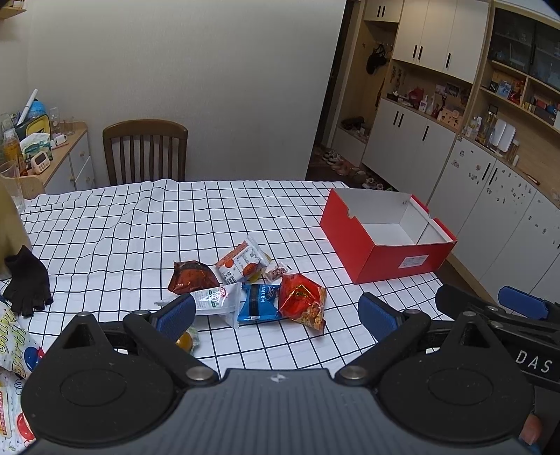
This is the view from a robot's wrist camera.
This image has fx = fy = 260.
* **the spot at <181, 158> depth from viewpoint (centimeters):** 111.4
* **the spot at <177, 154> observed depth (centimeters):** 113.8
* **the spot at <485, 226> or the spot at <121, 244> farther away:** spot at <485, 226>
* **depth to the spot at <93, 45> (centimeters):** 69.2
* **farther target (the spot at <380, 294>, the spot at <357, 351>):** spot at <380, 294>
